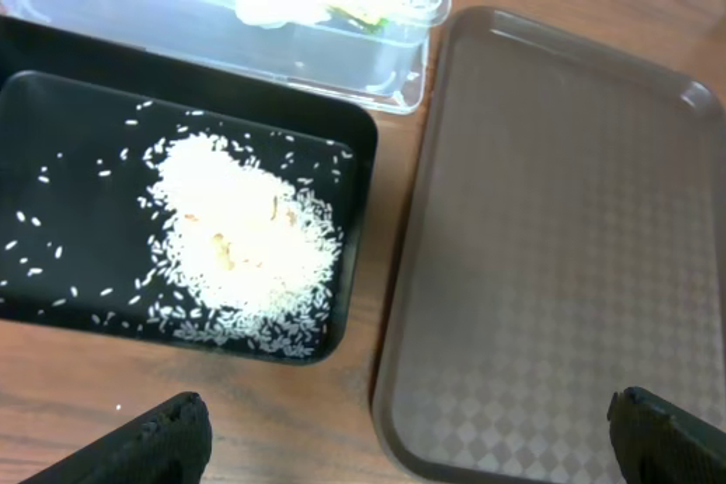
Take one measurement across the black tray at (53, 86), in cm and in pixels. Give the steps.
Real span ≈ 18.7 cm
Edge pixels: (127, 336), (170, 59)
Span in pixels = √((170 - 127)² + (336 - 59)²) = 280 px
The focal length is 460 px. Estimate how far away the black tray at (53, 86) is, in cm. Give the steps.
Depth = focal length · real span / span in pixels = 460 · 18.7 / 280 = 30.7 cm
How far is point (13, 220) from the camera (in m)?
0.286
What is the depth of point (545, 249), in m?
0.370
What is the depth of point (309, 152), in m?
0.349
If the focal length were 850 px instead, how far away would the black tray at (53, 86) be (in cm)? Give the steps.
Depth = focal length · real span / span in pixels = 850 · 18.7 / 280 = 56.8 cm
